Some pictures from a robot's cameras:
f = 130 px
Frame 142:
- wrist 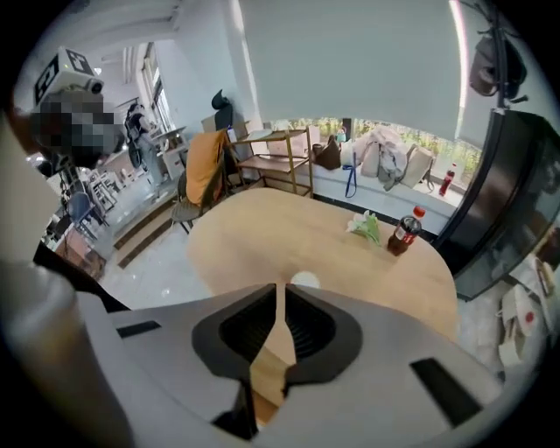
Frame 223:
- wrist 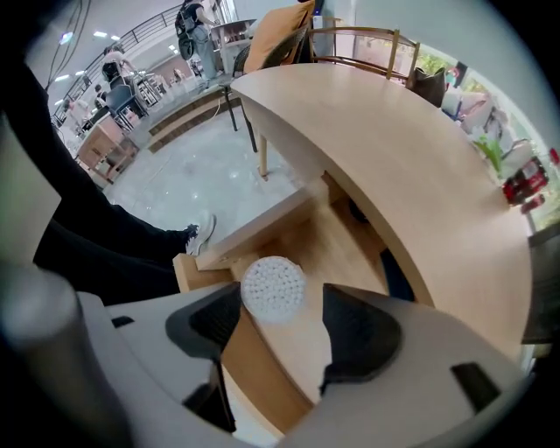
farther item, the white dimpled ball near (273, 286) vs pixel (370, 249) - Pixel (370, 249).
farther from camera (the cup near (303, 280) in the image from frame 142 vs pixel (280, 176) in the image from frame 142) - Pixel (280, 176) in the image from frame 142.
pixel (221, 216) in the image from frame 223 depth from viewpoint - 723 millimeters.
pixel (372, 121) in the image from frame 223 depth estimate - 106 millimeters.
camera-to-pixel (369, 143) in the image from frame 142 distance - 711 millimeters.
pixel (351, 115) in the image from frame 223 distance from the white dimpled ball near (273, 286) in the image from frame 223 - 184 millimeters.
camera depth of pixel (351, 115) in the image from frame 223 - 111 millimeters.
